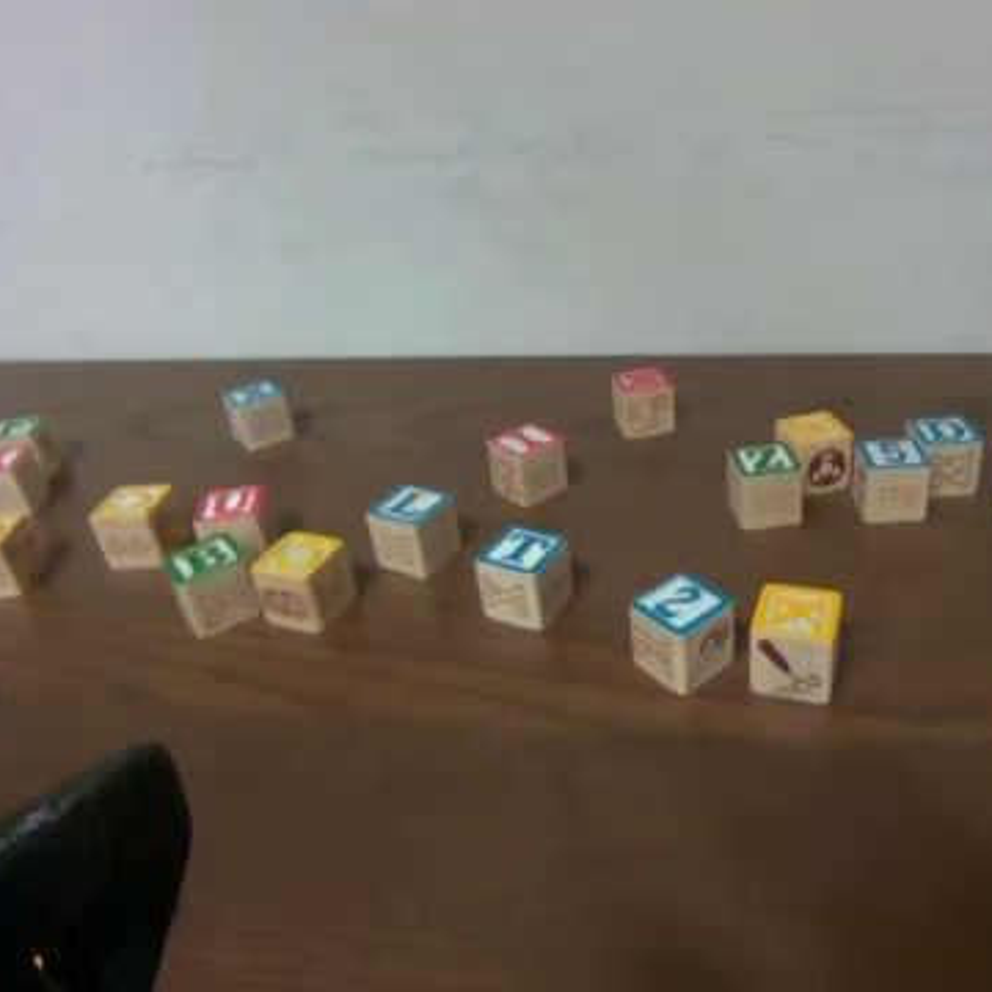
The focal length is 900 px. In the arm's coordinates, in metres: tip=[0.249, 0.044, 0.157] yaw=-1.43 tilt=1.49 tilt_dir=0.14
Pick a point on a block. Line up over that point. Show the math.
Block: pixel (679, 615)
Going straight down, the gripper lands: below the image
Error right in the image ≈ 0.009 m
Error up in the image ≈ 0.204 m
Image right, in the arm's axes = (cos(yaw), sin(yaw)) = (cos(-1.43), sin(-1.43)) = (0.140, -0.990)
Image up, in the arm's axes = (-sin(yaw), cos(yaw)) = (0.990, 0.140)
Move = error right · image right + error up · image up = 0.009 · (0.140, -0.990) + 0.204 · (0.990, 0.140) = (0.203, 0.020) m
Goal = tip + move = (0.249, 0.044) + (0.203, 0.020) = (0.452, 0.064) m
Distance to move = √(0.203² + 0.020²) = 0.204 m
Lined up already (within 0.02 m)? 0.204 ≥ 0.02, so no
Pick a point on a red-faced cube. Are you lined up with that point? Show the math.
Red-faced cube: pixel (232, 508)
Going straight down, the gripper lands: below the image
Error right in the image ≈ -0.198 m
Error up in the image ≈ 0.301 m
Image right, in the arm's axes = (cos(yaw), sin(yaw)) = (cos(-1.43), sin(-1.43)) = (0.140, -0.990)
Image up, in the arm's axes = (-sin(yaw), cos(yaw)) = (0.990, 0.140)
Move = error right · image right + error up · image up = -0.198 · (0.140, -0.990) + 0.301 · (0.990, 0.140) = (0.270, 0.238) m
Goal = tip + move = (0.249, 0.044) + (0.270, 0.238) = (0.519, 0.282) m
Distance to move = √(0.270² + 0.238²) = 0.360 m
Lined up (within 0.02 m)? 0.360 ≥ 0.02, so no
